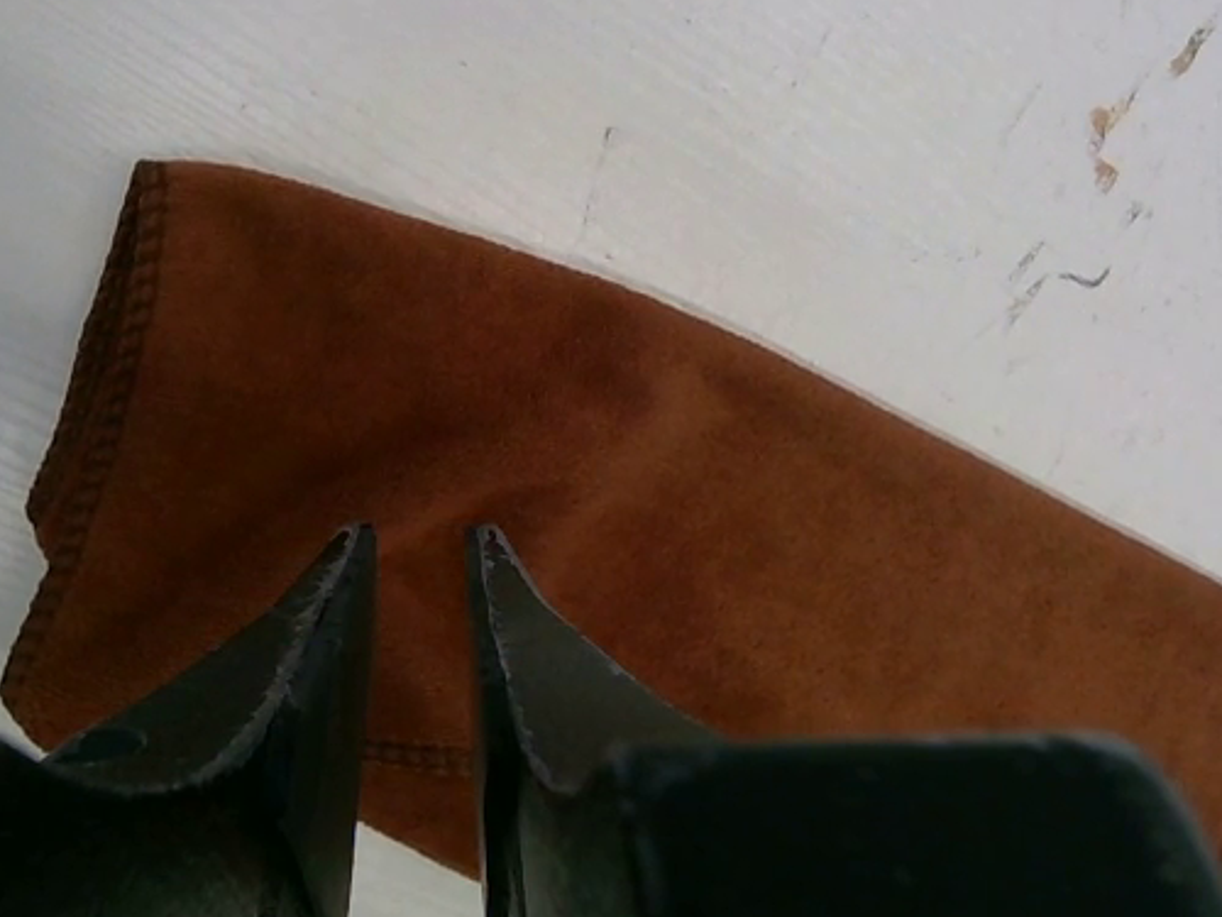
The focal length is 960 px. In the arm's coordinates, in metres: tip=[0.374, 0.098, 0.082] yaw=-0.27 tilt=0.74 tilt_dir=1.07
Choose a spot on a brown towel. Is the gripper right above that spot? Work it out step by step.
Brown towel: at (309, 360)
Spot straight below the gripper: (371, 454)
Error right in the image ≈ -0.014 m
Error up in the image ≈ 0.020 m
Image right, in the arm's axes = (cos(yaw), sin(yaw)) = (cos(-0.27), sin(-0.27)) = (0.964, -0.267)
Image up, in the arm's axes = (-sin(yaw), cos(yaw)) = (0.267, 0.964)
Move = error right × image right + error up × image up = -0.014 × (0.964, -0.267) + 0.020 × (0.267, 0.964) = (-0.008, 0.023) m
New position = tip + move = (0.374, 0.098) + (-0.008, 0.023) = (0.366, 0.121) m
Length of the move = √((-0.008)² + 0.023²) = 0.024 m
Lined up (within 0.02 m)? 0.024 ≥ 0.02, so no
